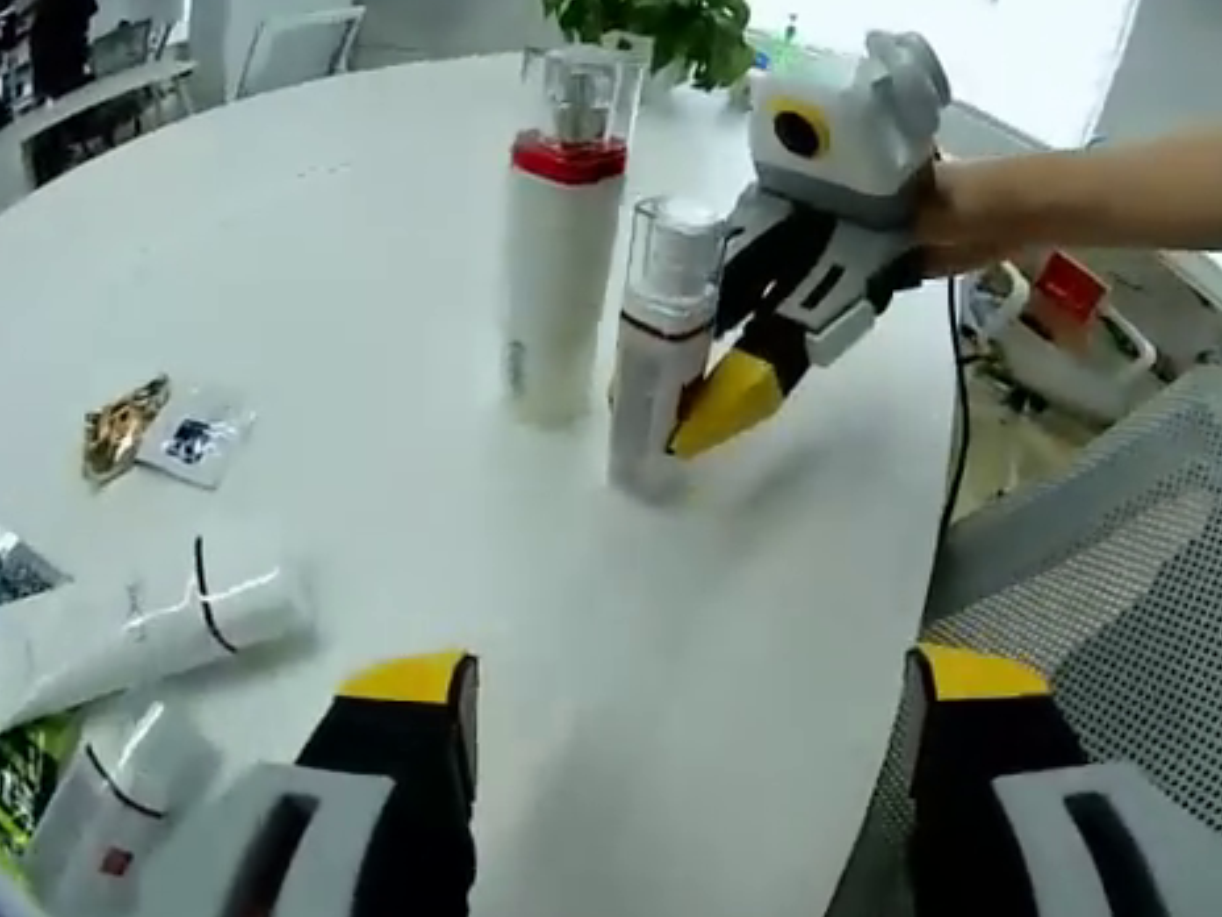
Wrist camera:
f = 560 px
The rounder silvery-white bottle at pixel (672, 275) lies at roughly 17.6cm from the camera.
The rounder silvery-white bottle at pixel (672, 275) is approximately 3.4cm in width.
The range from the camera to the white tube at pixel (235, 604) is 12.7cm.
